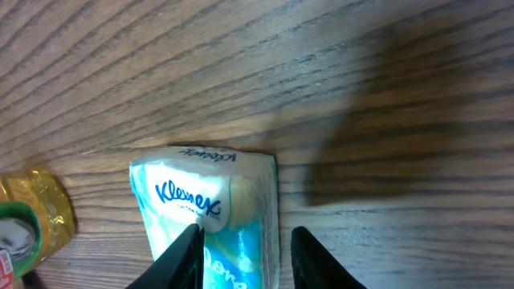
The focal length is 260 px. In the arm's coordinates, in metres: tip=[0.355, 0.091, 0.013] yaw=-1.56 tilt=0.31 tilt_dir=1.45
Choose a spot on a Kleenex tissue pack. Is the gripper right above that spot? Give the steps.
Kleenex tissue pack: at (204, 185)
Where the gripper would land: (253, 238)
Error right in the picture ≈ -0.018 m
Error up in the picture ≈ 0.020 m
Picture right, in the arm's axes = (cos(yaw), sin(yaw)) = (cos(-1.56), sin(-1.56)) = (0.011, -1.000)
Picture up, in the arm's axes = (-sin(yaw), cos(yaw)) = (1.000, 0.011)
Move = error right × picture right + error up × picture up = -0.018 × (0.011, -1.000) + 0.020 × (1.000, 0.011) = (0.020, 0.018) m
Target = tip + move = (0.355, 0.091) + (0.020, 0.018) = (0.375, 0.109) m
Length of the move = √(0.020² + 0.018²) = 0.027 m
Lined up (within 0.02 m)? 0.027 ≥ 0.02, so no
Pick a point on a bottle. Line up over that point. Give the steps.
Bottle: at (38, 228)
Where the gripper would land: (253, 238)
Error right in the picture ≈ -0.130 m
Error up in the picture ≈ -0.033 m (as if seen from straight overhead; perspective puts the point's pixel above the landing spot)
Picture right, in the arm's axes = (cos(yaw), sin(yaw)) = (cos(-1.56), sin(-1.56)) = (0.011, -1.000)
Picture up, in the arm's axes = (-sin(yaw), cos(yaw)) = (1.000, 0.011)
Move = error right × picture right + error up × picture up = -0.130 × (0.011, -1.000) + (-0.033) × (1.000, 0.011) = (-0.034, 0.130) m
Target = tip + move = (0.355, 0.091) + (-0.034, 0.130) = (0.321, 0.221) m
Length of the move = √((-0.034)² + 0.130²) = 0.134 m
Lined up before the move (within 0.02 m)? 0.134 ≥ 0.02, so no
